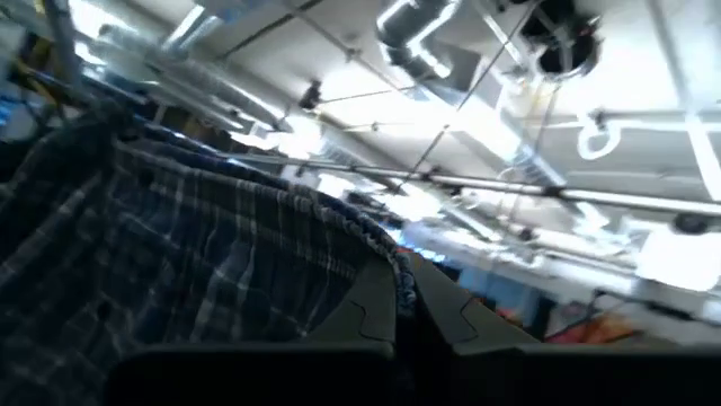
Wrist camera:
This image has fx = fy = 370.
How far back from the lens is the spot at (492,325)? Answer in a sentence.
That's 6.4 centimeters.
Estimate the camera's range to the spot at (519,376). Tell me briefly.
4.0 centimeters, roughly.
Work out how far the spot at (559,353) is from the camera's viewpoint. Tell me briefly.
Approximately 3.5 centimeters.
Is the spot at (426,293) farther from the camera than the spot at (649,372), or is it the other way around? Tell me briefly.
The spot at (426,293).
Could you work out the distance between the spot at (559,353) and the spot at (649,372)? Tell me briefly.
Roughly 0.9 centimeters in a straight line.
